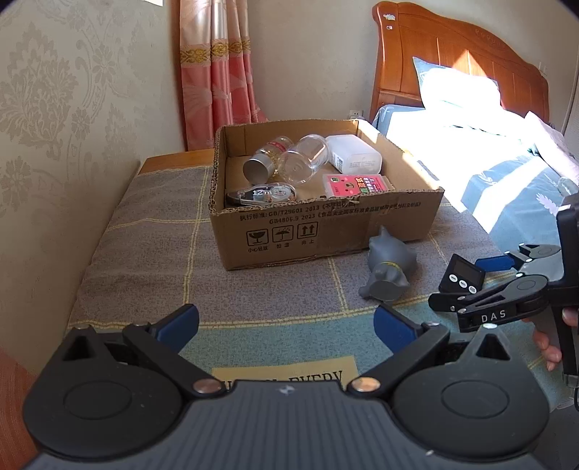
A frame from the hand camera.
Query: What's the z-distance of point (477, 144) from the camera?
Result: Point (477, 144) sits about 93.4 centimeters away.
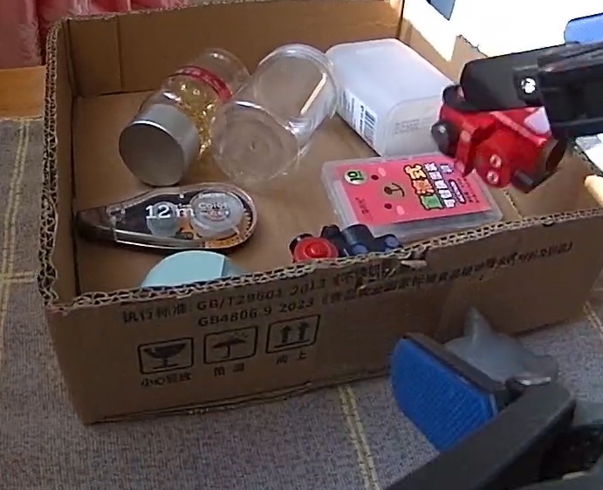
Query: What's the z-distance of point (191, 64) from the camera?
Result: Point (191, 64) sits about 36.1 centimeters away.
